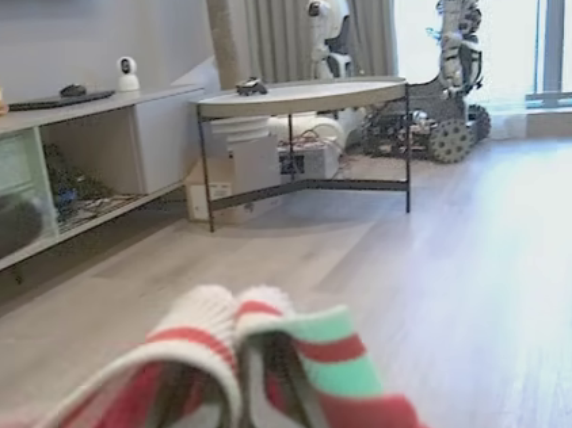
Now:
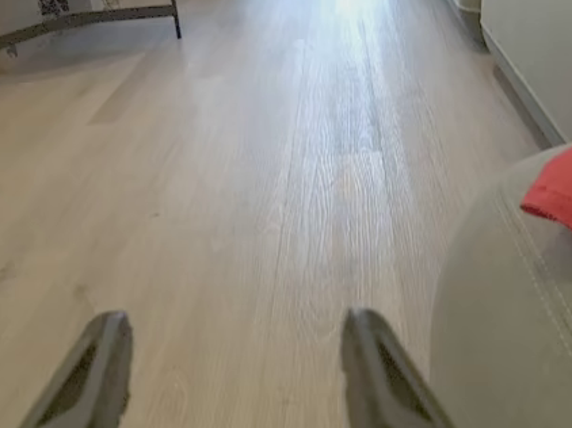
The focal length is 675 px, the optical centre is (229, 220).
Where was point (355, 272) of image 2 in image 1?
out of view
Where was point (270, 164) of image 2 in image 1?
[503, 372]
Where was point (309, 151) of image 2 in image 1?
[548, 365]
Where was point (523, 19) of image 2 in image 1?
out of view
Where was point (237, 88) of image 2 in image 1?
[468, 278]
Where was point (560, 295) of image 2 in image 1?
out of view
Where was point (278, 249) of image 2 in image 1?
out of view
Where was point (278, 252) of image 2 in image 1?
out of view
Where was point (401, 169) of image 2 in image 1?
out of view
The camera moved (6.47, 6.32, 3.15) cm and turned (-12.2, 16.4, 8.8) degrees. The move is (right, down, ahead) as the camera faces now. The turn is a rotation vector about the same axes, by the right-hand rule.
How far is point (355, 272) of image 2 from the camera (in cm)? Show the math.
Same point in image 1: out of view, so can't triangulate
Depth by eye ≈ 98.6 cm
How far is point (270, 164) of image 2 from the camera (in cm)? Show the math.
Same point in image 1: (503, 372)
Lens distortion: small
Without the rotation = (503, 372) rotated by (12.2, -16.4, -8.8) degrees = (301, 194)
Parallax in x = 301 − 270 = 31 px
Pixels from centre = 301 − 229 = 72 px
Depth = (focal length × move right − pixels from centre × move ahead) ÷ parallax = (675 × 6.47 − 72 × 3.15) ÷ 31 = (4367.25 − 226.8) ÷ 31 = 4140.45 ÷ 31 = 133.6 cm
